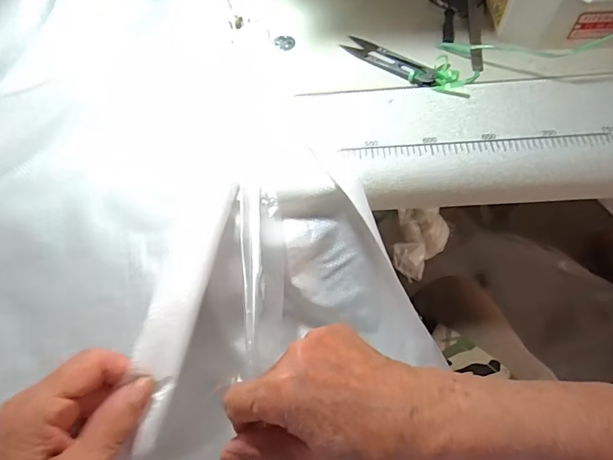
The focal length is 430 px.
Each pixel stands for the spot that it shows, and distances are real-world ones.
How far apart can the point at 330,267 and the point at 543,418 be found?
20.3 cm

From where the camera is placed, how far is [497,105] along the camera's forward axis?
1.244 ft

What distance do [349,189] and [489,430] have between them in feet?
0.658

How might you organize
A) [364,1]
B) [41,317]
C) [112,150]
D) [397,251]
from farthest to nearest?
[397,251] > [364,1] > [112,150] > [41,317]

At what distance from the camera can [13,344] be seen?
31.8cm

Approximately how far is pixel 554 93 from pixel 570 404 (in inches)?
10.77

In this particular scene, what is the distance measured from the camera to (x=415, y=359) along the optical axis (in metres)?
0.381

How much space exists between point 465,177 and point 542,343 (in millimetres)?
562

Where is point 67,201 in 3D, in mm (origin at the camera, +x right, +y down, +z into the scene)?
(-186, -22, 336)

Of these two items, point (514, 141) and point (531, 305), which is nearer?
point (514, 141)

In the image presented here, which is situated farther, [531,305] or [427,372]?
[531,305]

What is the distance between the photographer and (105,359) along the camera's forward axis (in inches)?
9.13

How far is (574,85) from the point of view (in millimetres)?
386

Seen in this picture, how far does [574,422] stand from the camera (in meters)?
0.223

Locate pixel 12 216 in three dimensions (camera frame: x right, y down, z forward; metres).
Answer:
(-0.222, -0.010, 0.327)

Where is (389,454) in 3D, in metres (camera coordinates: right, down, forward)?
(0.039, 0.107, 0.205)

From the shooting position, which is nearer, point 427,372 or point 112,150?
point 427,372

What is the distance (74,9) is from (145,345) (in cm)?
32.7

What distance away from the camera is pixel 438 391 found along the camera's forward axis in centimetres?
22.6

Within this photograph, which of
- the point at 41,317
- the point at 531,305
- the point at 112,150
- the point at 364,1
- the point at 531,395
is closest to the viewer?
the point at 531,395

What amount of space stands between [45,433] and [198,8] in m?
0.389

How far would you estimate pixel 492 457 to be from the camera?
21.0 cm

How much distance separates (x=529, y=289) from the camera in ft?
2.597
